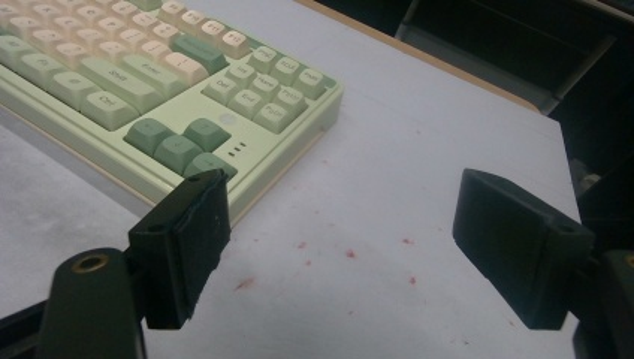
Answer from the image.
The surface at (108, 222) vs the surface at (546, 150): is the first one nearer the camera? Yes.
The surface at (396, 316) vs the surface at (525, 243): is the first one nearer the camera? No.
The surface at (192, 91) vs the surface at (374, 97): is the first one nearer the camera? Yes.
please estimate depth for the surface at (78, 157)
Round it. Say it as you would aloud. Seventeen centimetres.
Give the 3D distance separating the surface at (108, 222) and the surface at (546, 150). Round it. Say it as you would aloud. Thirty-nine centimetres.
